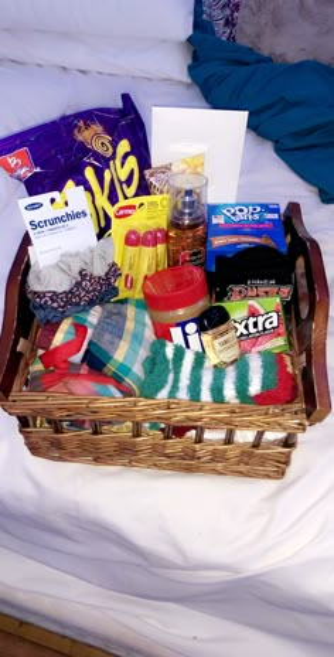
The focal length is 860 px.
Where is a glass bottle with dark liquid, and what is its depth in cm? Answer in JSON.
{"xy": [187, 223], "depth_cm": 126.2}
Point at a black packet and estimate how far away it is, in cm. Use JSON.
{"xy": [252, 275], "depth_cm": 121.5}
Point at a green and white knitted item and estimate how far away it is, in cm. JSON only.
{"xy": [215, 381], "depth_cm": 110.3}
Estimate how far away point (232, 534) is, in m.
1.095
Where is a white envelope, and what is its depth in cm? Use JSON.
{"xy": [204, 140], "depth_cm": 134.1}
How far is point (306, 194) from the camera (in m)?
1.580
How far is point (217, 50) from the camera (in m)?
1.782
